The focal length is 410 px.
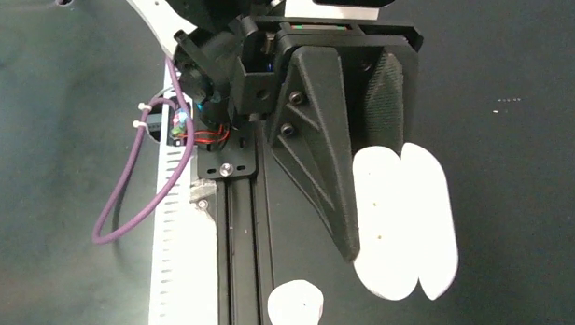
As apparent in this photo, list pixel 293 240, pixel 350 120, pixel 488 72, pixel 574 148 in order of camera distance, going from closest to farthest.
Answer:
pixel 350 120 → pixel 293 240 → pixel 574 148 → pixel 488 72

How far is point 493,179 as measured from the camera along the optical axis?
1.565 feet

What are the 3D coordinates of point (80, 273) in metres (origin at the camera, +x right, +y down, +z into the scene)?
(-0.222, 0.118, 0.445)

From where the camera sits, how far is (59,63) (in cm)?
58.2

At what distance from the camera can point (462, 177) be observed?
479mm

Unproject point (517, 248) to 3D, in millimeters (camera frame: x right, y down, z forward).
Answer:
(253, 95, 439)

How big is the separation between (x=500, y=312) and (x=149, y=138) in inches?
17.56

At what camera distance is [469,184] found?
47.6 centimetres

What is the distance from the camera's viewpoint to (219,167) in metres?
0.487

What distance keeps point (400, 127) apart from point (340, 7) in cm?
6.6

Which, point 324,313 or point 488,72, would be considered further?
point 488,72

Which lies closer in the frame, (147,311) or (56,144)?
(147,311)

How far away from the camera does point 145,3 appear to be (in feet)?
1.295

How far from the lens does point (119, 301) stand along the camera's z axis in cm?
43.1

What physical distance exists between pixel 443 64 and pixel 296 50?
1.470 feet

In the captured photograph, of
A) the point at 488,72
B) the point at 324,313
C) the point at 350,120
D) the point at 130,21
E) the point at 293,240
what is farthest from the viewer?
the point at 130,21

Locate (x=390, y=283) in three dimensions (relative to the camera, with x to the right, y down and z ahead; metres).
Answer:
(0.045, 0.053, 0.178)

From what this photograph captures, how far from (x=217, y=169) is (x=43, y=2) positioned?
1.431ft

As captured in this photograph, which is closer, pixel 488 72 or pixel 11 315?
pixel 11 315

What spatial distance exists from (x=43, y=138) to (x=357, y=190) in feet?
1.596

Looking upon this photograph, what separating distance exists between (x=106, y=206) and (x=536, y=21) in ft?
2.144

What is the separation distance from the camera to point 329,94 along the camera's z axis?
17.8cm

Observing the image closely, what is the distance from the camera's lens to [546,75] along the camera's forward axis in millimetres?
545
